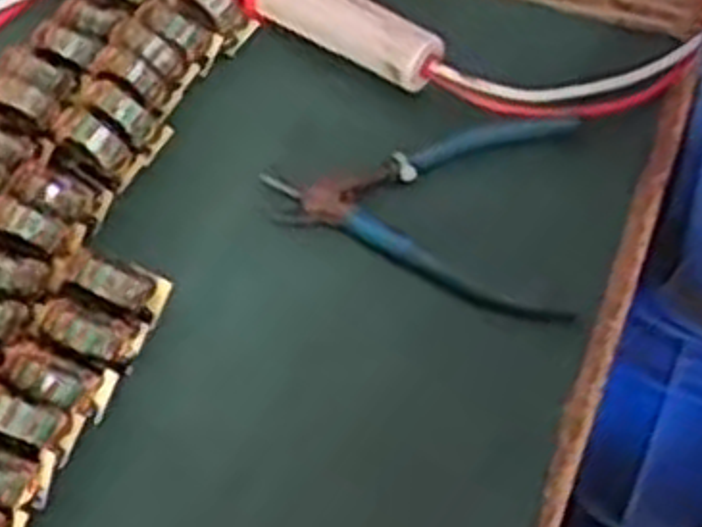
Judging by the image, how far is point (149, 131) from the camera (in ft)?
2.036

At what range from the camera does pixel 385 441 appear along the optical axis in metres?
0.531

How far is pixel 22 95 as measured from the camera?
2.015 feet

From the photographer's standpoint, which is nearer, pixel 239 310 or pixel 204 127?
pixel 239 310

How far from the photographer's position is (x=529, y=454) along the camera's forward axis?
0.532 metres

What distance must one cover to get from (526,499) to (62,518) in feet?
0.584

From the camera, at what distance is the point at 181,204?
61.0 centimetres

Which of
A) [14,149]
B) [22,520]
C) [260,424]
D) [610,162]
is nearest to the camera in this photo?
[22,520]

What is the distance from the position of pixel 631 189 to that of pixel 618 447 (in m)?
0.169

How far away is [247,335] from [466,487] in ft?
0.376

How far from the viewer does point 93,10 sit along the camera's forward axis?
2.151 ft

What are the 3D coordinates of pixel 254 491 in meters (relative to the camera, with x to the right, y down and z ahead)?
(-0.037, 0.087, 0.509)

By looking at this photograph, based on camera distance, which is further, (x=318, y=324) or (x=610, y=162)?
(x=610, y=162)

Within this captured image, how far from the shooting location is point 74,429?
1.677 ft

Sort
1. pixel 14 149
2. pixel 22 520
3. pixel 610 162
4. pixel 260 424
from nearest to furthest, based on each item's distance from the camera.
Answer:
pixel 22 520, pixel 260 424, pixel 14 149, pixel 610 162

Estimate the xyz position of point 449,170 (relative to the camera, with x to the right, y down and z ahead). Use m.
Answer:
(0.046, -0.043, 0.633)

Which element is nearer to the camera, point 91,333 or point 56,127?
point 91,333

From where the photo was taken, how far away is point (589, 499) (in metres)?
0.797

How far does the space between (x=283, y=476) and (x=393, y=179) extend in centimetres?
16.6

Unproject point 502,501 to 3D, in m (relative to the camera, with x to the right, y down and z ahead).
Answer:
(0.059, 0.092, 0.519)

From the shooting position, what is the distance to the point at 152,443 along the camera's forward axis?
519 mm

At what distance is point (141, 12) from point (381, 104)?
127 millimetres

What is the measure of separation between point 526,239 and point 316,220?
9.6 cm
